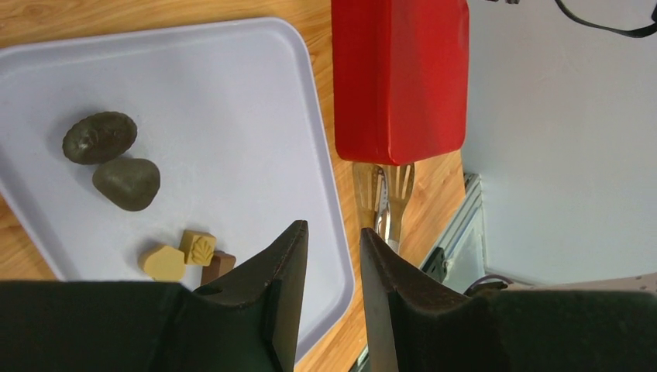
> What's the range from the camera to the spot at (528, 255)?
a) 756 mm
b) 2197 mm
c) 1079 mm
d) 1540 mm
a
> depth of the spot at (531, 136)
a) 604 mm
b) 1185 mm
a
> In the actual world, the spot at (336, 85) is how far from the spot at (528, 255)?
a) 660 mm
b) 1339 mm
c) 2717 mm
a
> Where along the depth axis is the spot at (349, 277), counting from the camera?
a) 383 mm
b) 593 mm
c) 919 mm
a
> Give an estimate of the distance between the spot at (349, 277) and the spot at (369, 201).
a) 327 mm
b) 171 mm
c) 89 mm
c
> What's the camera depth reading for the spot at (336, 85)?
a) 698 mm
b) 335 mm
c) 77 mm
d) 161 mm
b
